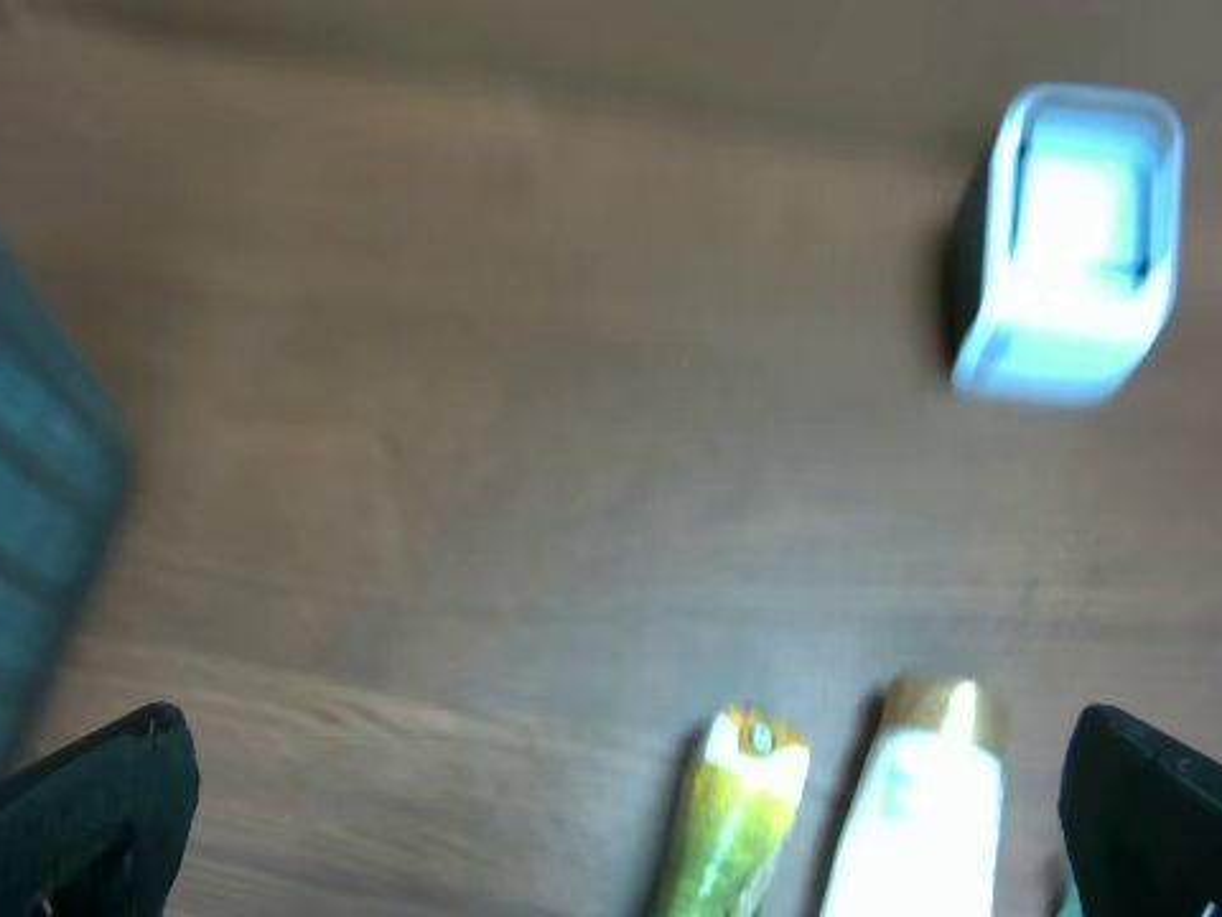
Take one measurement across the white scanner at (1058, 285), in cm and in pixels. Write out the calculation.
True span: about 16.3 cm
Edge pixels: (1048, 400), (1076, 85)
Span in the image = sqrt((1076 - 1048)^2 + (400 - 85)^2) = 316 px
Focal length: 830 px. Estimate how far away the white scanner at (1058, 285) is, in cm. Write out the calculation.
Distance from the camera = focal length * true span / span in the image = 830 * 16.3 / 316 = 42.8 cm
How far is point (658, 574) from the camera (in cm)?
39.8
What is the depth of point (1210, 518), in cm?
42.5
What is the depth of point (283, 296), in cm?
45.8
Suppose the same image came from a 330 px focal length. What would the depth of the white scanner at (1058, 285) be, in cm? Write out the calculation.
Distance from the camera = focal length * true span / span in the image = 330 * 16.3 / 316 = 17.0 cm
